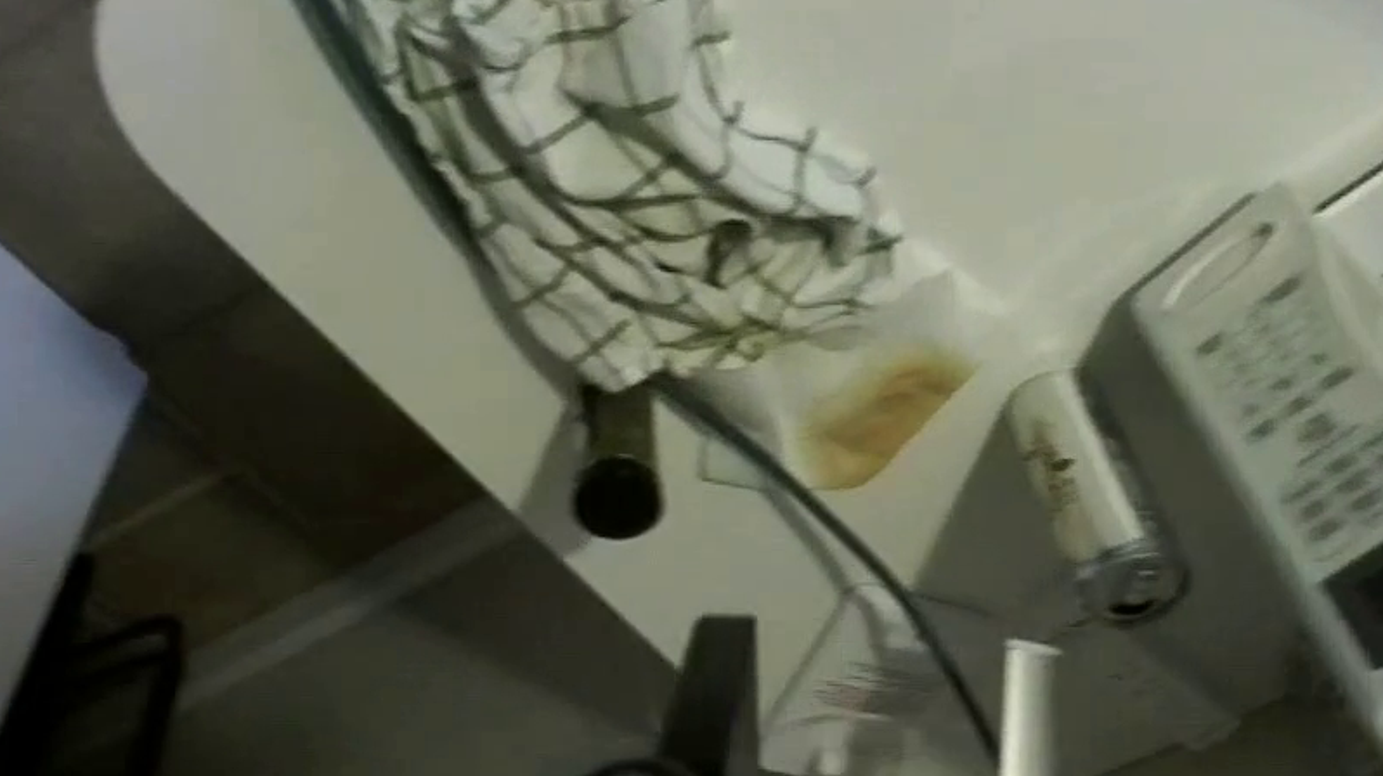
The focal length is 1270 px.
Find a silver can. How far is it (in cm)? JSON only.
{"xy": [1129, 572], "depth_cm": 61.4}
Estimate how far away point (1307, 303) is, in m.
0.581
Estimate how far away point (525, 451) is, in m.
0.703
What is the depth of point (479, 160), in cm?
55.5
